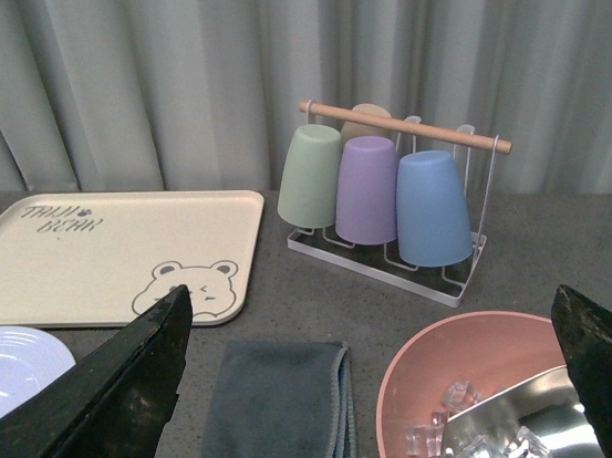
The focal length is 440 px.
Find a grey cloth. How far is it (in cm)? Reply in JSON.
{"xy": [277, 397], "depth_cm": 38.8}
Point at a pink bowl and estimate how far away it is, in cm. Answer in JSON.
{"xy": [474, 377], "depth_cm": 35.7}
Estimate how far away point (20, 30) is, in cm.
60.0
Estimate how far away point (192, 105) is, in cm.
64.8
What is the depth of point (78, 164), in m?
0.71
